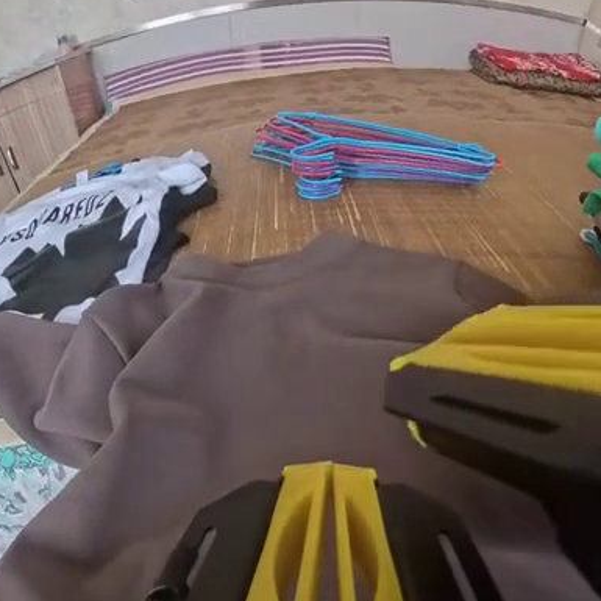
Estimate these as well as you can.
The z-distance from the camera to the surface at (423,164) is 77.2 cm.
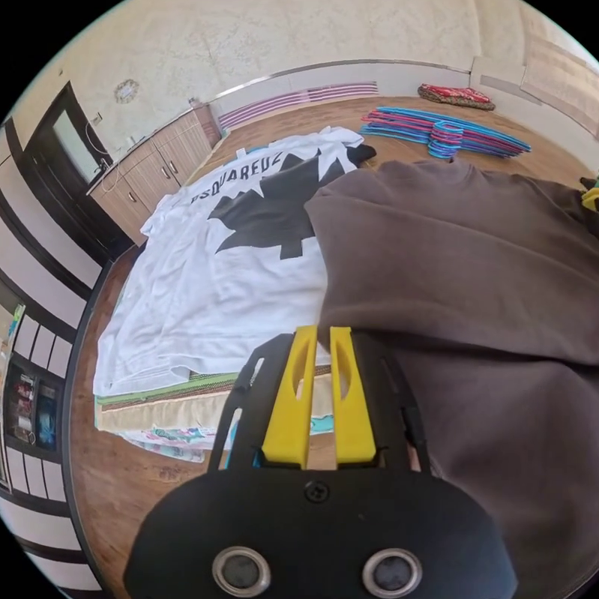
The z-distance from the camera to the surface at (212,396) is 20.6 cm.
